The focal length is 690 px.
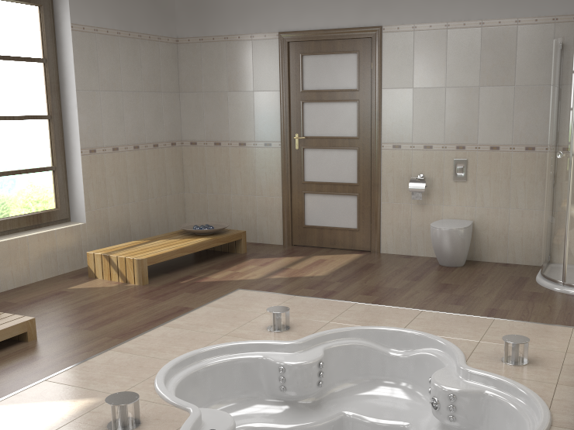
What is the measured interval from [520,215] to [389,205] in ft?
4.04

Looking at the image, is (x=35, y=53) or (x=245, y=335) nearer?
(x=245, y=335)

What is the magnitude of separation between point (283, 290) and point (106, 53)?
2848mm

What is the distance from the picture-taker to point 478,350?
395 centimetres

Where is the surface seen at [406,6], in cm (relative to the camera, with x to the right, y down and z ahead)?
(107, -188, 623)

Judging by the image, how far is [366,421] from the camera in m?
4.00

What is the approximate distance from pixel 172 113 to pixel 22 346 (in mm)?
3681

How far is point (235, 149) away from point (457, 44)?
8.21 feet

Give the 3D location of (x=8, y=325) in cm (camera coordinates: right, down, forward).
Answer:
(-167, 67, 420)

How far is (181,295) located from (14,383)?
177 centimetres

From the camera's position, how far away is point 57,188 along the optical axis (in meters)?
6.23

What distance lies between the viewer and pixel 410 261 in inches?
248

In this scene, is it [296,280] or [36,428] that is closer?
[36,428]

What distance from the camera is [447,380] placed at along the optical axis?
12.0 feet

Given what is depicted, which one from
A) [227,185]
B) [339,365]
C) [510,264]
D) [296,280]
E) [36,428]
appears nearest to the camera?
[36,428]

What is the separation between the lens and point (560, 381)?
3.47 metres

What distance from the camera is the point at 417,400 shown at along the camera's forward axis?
4.15m

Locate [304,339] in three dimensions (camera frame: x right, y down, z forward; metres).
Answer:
(0.11, 0.76, 4.17)

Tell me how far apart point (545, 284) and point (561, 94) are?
4.81 ft

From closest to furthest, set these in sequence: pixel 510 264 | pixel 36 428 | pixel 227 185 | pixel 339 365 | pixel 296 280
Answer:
pixel 36 428
pixel 339 365
pixel 296 280
pixel 510 264
pixel 227 185

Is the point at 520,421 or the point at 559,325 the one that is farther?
the point at 559,325

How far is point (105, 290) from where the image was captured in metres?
5.50

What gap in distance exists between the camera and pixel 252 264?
248 inches
